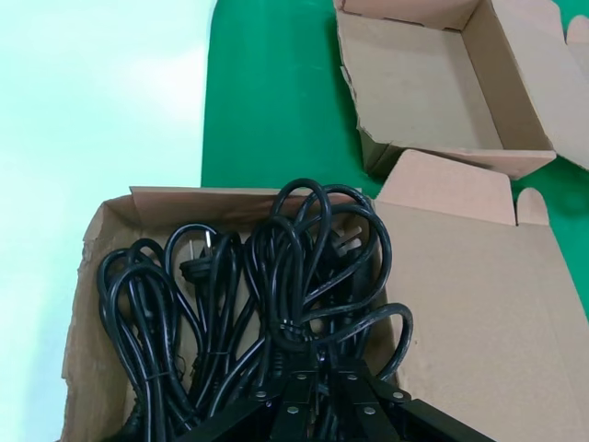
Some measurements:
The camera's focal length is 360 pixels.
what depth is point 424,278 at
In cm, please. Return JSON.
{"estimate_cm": 28.2}
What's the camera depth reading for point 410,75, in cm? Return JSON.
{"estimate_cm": 43.3}
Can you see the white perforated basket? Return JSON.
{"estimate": false}
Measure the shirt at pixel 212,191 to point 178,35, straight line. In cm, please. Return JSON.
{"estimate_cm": null}
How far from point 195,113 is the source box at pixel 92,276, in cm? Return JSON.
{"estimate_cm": 18.9}
